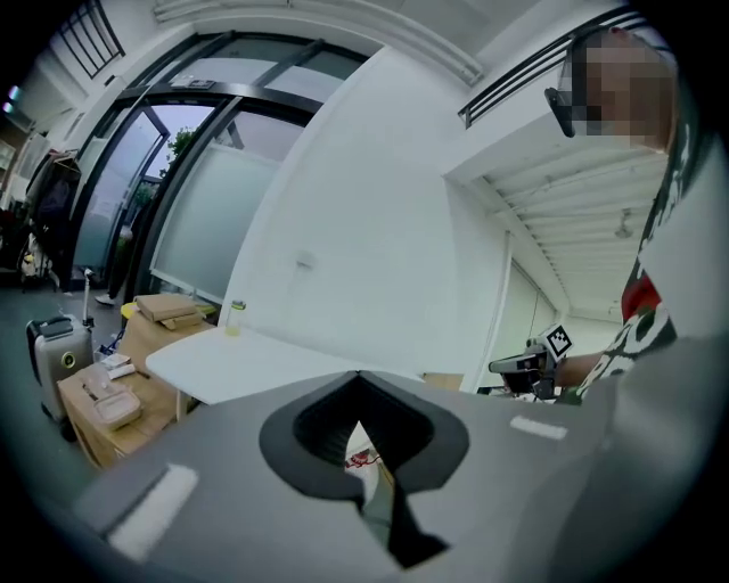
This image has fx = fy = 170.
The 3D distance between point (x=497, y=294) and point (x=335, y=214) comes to one hundred ninety-three centimetres.
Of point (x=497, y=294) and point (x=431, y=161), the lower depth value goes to point (x=431, y=161).
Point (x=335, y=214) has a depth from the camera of one hundred four centimetres.
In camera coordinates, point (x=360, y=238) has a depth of one hundred ten centimetres.
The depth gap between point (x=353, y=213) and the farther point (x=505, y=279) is sixty-two centimetres.
